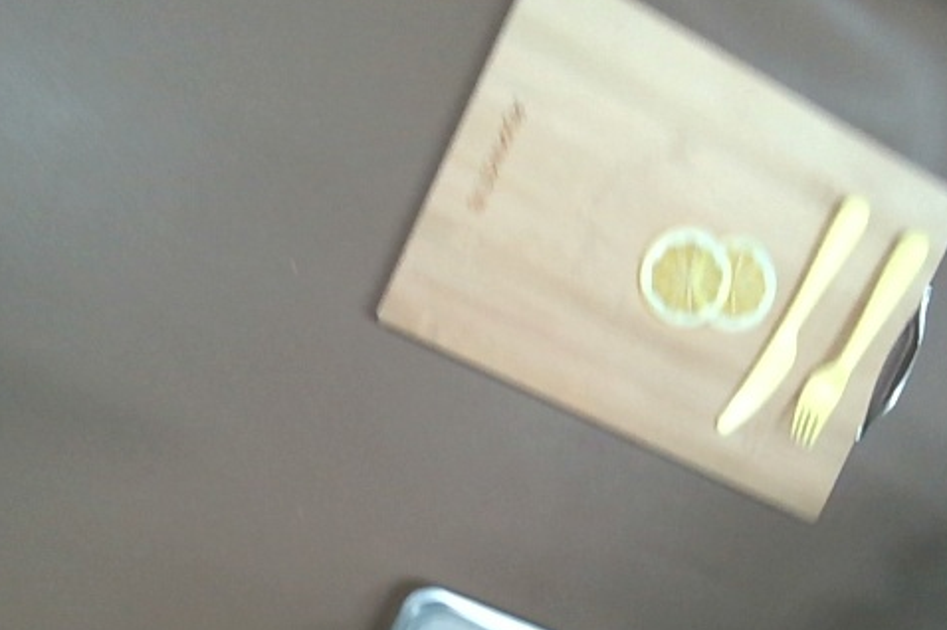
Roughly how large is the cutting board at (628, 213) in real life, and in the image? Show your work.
True size ≈ 32.5 cm
Edge pixels: (456, 132), (895, 339)
Apparent size = √((895 - 456)² + (339 - 132)²) = 485 px
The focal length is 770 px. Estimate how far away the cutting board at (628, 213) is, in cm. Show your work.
Depth = focal length · true size / apparent size = 770 · 32.5 / 485 = 51.6 cm
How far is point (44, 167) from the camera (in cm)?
43.9
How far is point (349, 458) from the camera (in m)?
0.485
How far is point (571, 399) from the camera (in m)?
0.494
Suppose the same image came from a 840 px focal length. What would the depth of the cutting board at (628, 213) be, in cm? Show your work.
Depth = focal length · true size / apparent size = 840 · 32.5 / 485 = 56.3 cm
